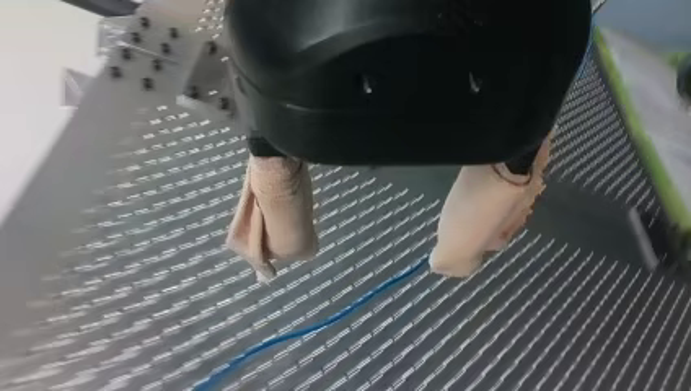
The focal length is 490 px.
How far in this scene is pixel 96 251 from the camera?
0.362 metres

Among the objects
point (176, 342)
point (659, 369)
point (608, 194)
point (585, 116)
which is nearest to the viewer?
point (176, 342)

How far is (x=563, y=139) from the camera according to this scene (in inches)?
30.77

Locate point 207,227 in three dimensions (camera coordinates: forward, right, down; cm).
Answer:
(41.5, -12.0, 1.4)

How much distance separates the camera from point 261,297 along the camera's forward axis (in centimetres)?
39.3

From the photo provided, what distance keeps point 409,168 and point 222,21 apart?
0.289 m

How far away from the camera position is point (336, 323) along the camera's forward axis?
406mm

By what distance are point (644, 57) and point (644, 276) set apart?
0.820 metres

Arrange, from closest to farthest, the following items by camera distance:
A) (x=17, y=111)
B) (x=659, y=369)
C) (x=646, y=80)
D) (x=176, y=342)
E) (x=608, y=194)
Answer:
(x=176, y=342), (x=17, y=111), (x=659, y=369), (x=608, y=194), (x=646, y=80)

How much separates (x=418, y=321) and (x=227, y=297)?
0.565ft

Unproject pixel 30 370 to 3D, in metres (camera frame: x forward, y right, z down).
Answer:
(0.298, -0.193, 0.096)

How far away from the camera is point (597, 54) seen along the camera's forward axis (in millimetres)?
1076

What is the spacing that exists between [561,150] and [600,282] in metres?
0.238

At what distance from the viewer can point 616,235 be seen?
0.679m

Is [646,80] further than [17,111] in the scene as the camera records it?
Yes

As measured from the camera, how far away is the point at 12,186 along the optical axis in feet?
1.204

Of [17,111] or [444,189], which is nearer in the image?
[17,111]

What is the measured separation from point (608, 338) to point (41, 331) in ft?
1.751

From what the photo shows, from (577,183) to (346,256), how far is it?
42.8 cm

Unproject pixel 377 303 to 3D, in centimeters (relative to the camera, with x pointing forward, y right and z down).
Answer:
(43.9, 2.3, 8.3)

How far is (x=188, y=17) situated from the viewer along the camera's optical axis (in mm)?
580

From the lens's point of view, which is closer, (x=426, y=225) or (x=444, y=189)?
(x=426, y=225)

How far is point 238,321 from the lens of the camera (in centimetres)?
37.2
